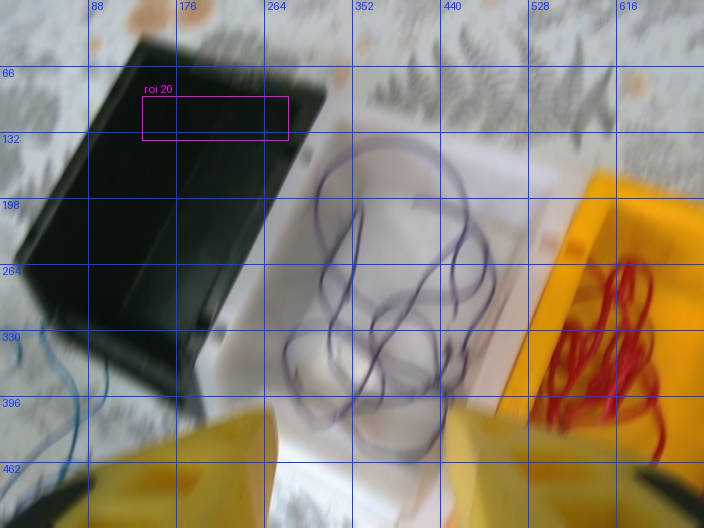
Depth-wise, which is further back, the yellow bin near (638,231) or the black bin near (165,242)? black bin
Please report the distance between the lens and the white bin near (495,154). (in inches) 7
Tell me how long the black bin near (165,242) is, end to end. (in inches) 7
